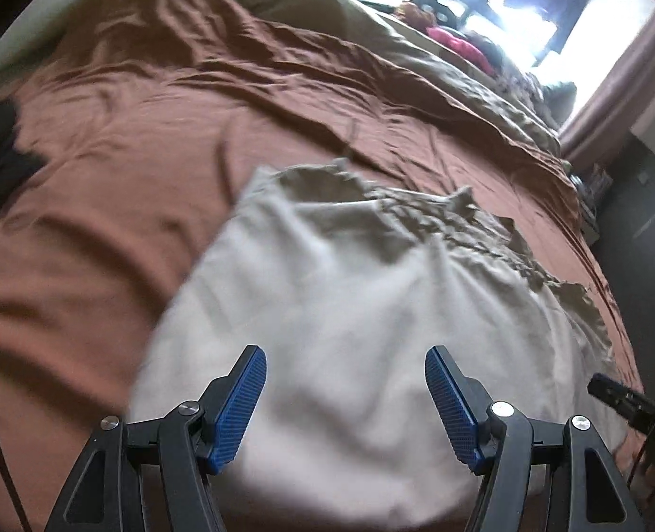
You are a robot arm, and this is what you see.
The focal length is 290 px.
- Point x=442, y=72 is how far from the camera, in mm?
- around 791 millimetres
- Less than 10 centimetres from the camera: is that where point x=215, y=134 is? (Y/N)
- N
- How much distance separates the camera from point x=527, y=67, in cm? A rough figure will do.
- around 134 centimetres
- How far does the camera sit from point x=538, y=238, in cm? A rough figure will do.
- around 50 centimetres
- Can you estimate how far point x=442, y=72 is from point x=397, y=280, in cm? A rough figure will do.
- around 94 centimetres
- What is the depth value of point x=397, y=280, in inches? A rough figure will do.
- around 10 inches
